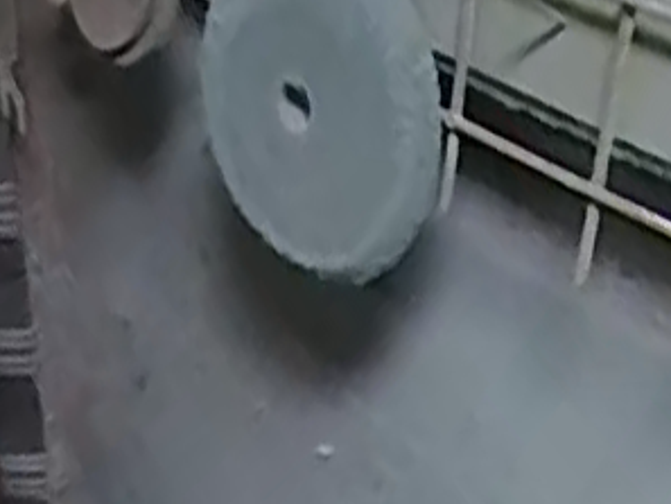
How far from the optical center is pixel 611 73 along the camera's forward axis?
34.6cm

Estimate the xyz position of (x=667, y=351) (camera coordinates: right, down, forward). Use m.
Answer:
(0.105, 0.031, 0.419)

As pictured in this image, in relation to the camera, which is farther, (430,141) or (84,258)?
(84,258)

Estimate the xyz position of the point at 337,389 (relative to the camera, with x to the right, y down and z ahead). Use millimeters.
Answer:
(1, 58, 560)

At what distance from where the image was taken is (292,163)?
42.8 cm

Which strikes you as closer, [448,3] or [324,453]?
[448,3]

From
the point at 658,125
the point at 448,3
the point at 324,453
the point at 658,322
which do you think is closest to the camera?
the point at 658,125

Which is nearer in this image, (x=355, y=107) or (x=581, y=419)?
(x=355, y=107)

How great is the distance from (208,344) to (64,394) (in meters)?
0.137

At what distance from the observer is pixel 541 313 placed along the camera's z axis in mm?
453

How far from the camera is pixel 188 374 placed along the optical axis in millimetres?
654

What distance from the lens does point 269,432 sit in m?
0.607

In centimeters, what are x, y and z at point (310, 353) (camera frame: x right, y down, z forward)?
(-1.0, 4.3, 56.0)

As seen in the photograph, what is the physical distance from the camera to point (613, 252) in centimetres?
41.3

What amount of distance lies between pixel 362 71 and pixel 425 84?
21mm

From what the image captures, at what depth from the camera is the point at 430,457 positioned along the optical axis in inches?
20.60

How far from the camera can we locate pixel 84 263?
0.659 meters

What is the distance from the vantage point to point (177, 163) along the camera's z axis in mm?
591

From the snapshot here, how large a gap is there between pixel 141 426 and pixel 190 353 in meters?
0.075

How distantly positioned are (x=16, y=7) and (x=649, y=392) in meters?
0.330

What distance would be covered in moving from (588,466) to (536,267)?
7.6cm

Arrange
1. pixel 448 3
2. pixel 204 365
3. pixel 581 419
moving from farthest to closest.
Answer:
pixel 204 365
pixel 581 419
pixel 448 3

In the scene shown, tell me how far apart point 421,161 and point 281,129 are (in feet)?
0.192
